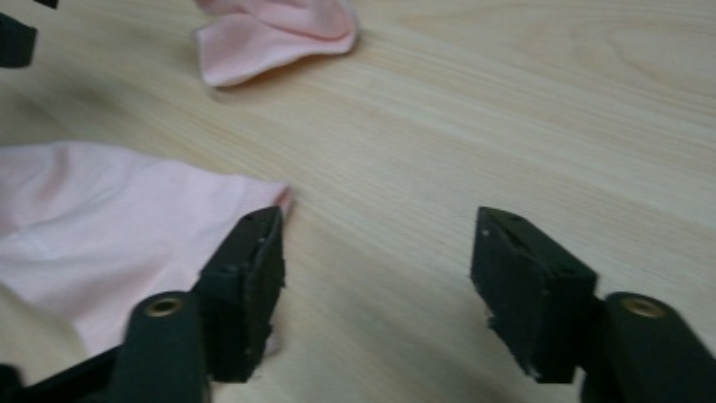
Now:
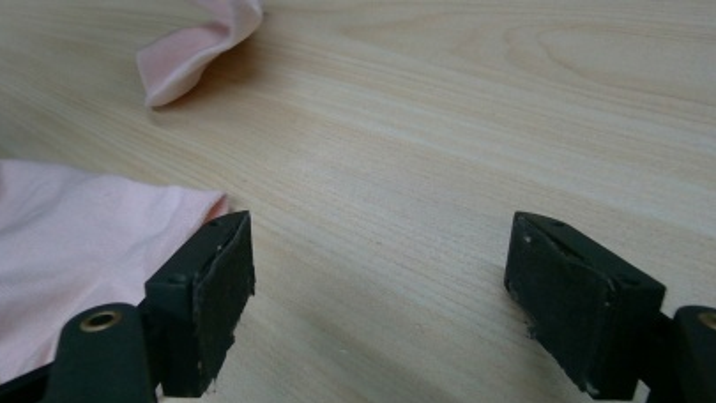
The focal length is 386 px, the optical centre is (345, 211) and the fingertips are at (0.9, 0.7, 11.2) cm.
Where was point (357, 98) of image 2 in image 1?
[417, 93]
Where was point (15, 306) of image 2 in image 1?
[97, 284]
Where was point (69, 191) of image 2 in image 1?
[136, 175]
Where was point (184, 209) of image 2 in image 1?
[249, 198]
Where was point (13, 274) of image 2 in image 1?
[93, 254]
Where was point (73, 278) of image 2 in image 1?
[146, 260]
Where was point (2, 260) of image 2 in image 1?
[81, 240]
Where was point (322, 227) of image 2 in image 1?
[384, 223]
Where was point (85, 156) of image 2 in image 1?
[144, 139]
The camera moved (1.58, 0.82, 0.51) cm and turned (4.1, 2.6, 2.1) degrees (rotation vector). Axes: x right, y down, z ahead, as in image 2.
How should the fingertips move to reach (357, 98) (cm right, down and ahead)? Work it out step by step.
Match in image 1: (417, 93)
Lens distortion: small
With the camera's turn undone = (417, 93) rotated by (-4.1, -2.6, -2.1) degrees = (394, 121)
Disparity in x = 394 - 357 = 37 px
Pixels from centre = 394 - 345 = 49 px
Depth = (focal length × move right - pixels from centre × move ahead) / disparity = (386 × 1.58 - 49 × 0.51) / 37 = (609.88 - 24.99) / 37 = 584.89 / 37 = 15.8 cm
Right of the camera = (x - centre x) × depth / focal length = (357 - 345) × 15.8 / 386 = 0.5 cm
Down from the camera = (y - centre y) × depth / focal length = (98 - 211) × 15.8 / 386 = -4.6 cm
Offset = (right, down, depth) - fingertips = (0.5, -4.6, 15.8) - (0.9, 0.7, 11.2) = (-0.4, -5.3, 4.6) cm
Between the fingers? no
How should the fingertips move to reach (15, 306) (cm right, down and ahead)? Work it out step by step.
Match in image 1: (97, 284)
Lens distortion: small
With the camera's turn undone = (97, 284) rotated by (-4.1, -2.6, -2.1) degrees = (70, 326)
Disparity in x = 70 - 15 = 55 px
Pixels from centre = 70 - 345 = -275 px
Depth = (focal length × move right - pixels from centre × move ahead) / disparity = (386 × 1.58 - (-275) × 0.51) / 55 = (609.88 - (-140.25)) / 55 = 750.13 / 55 = 13.6 cm
Right of the camera ≈ -11.8 cm
Down from the camera ≈ 3.4 cm
Offset = (right, down, depth) - fingertips = (-11.8, 3.4, 13.6) - (0.9, 0.7, 11.2) = (-12.7, 2.7, 2.4) cm
Between the fingers? no
